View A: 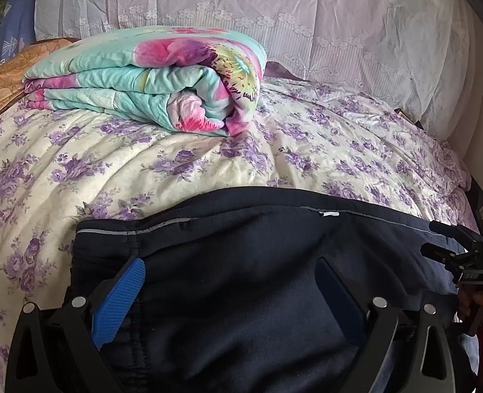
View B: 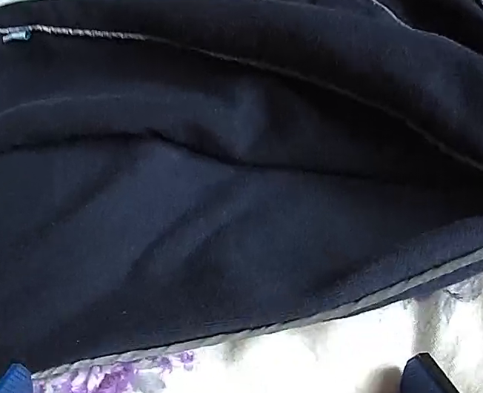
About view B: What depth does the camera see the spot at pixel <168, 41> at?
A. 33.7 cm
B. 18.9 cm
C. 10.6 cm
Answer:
B
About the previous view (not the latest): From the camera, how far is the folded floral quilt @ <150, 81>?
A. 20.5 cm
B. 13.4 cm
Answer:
A
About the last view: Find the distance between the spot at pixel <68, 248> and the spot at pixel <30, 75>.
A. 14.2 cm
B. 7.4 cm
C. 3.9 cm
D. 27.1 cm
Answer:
A
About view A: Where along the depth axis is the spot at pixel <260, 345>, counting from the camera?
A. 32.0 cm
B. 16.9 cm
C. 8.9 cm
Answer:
C
